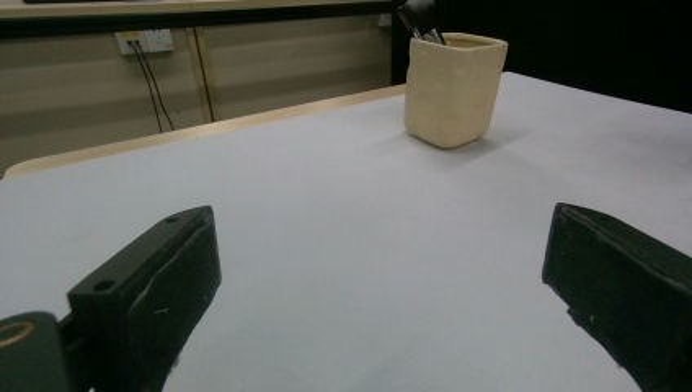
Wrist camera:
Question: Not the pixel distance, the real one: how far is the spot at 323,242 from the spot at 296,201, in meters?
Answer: Straight line: 0.061 m.

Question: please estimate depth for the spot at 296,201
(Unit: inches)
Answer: Looks like 12.3 in.

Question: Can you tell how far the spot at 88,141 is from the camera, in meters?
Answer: Looks like 1.264 m.

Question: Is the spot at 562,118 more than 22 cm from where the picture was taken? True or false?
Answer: true

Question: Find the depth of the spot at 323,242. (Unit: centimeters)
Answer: 26.6 cm.

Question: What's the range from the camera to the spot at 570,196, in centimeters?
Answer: The spot at 570,196 sits about 31.8 cm away.

